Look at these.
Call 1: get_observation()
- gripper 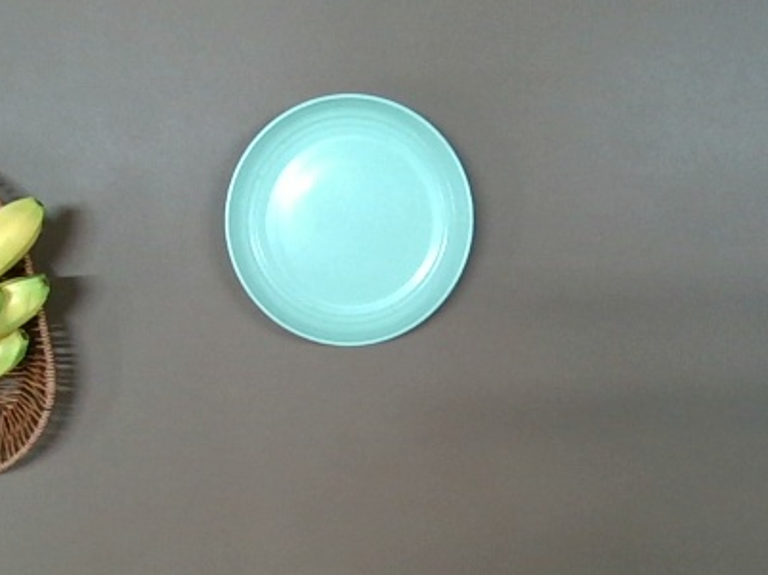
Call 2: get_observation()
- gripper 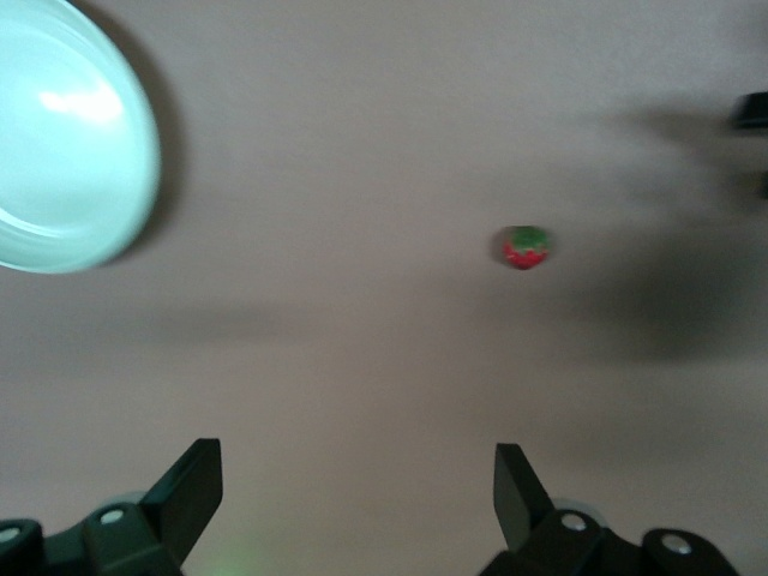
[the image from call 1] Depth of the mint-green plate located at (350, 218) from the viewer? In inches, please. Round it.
It's roughly 24 in from the lens.
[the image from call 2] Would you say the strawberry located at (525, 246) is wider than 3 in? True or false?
false
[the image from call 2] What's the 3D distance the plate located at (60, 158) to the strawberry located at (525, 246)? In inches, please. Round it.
Estimated: 14 in.
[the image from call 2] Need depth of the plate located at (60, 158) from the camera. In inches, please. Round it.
Its depth is about 13 in.
